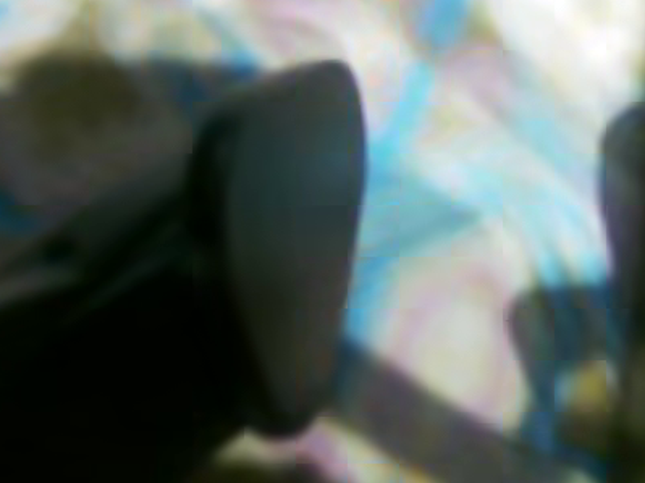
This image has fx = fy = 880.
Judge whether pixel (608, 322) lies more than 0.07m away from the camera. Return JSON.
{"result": true}
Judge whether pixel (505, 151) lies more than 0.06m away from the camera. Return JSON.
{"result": true}
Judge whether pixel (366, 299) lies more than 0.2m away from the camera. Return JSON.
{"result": false}
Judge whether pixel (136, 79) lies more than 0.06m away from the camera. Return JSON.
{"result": true}
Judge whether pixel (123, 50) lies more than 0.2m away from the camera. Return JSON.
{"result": false}
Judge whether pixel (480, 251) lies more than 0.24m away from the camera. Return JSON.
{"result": false}
